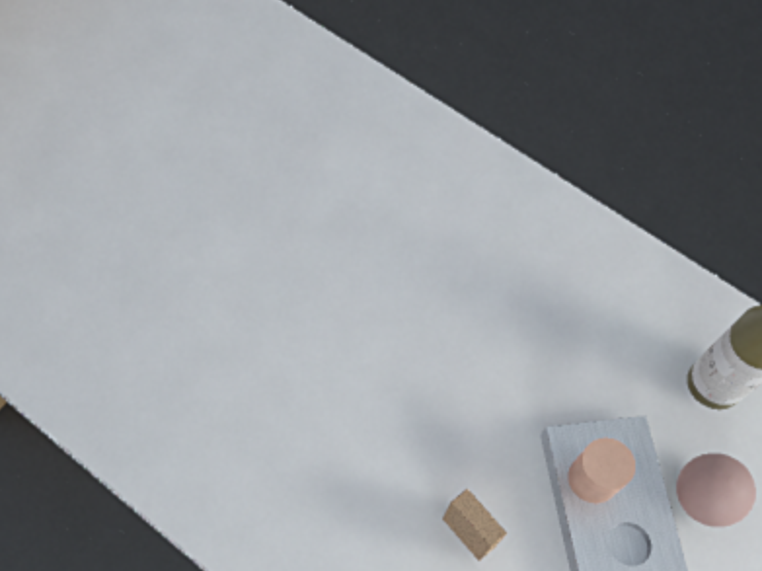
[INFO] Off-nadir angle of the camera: 27°
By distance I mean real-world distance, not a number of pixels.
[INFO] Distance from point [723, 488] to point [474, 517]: 0.22 m
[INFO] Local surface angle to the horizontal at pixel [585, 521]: 0°
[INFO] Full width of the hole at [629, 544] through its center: 0.04 m
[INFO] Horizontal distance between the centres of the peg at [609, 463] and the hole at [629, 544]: 0.07 m
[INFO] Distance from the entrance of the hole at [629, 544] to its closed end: 0.01 m
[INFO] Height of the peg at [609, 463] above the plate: 0.05 m
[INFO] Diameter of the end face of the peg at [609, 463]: 0.05 m
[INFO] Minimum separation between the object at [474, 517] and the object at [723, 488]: 0.17 m
